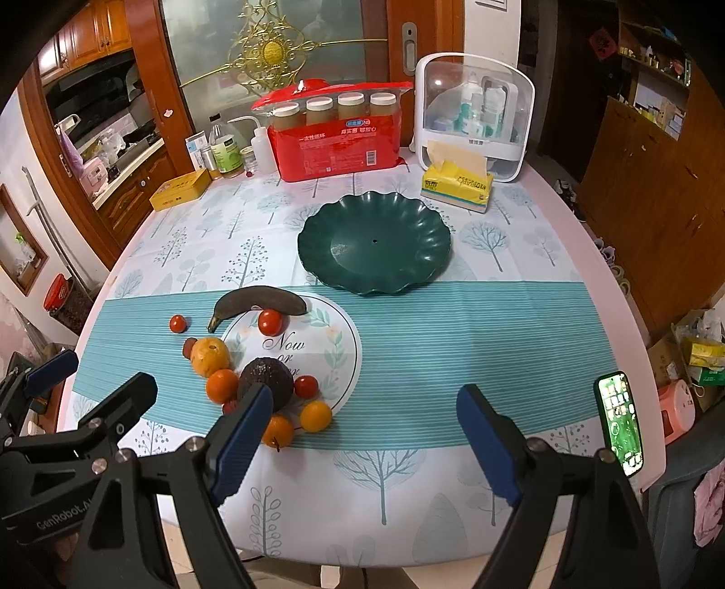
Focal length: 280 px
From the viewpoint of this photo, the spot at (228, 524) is 0.218 m away.
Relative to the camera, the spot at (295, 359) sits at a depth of 0.337 m.
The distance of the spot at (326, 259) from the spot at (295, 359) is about 0.165 m.
